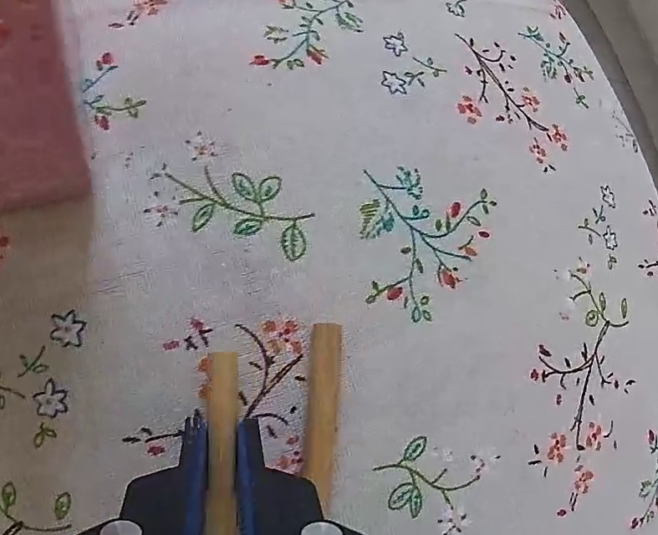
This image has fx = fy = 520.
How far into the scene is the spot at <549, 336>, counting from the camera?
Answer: Looks like 0.164 m.
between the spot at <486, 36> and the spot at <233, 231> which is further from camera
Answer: The spot at <486, 36> sits farther back.
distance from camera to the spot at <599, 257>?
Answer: About 0.183 m.
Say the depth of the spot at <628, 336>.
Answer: The spot at <628, 336> sits about 0.179 m away.
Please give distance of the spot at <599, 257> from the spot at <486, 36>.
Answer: Approximately 0.098 m.
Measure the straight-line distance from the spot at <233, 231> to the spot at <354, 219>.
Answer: Around 0.036 m.
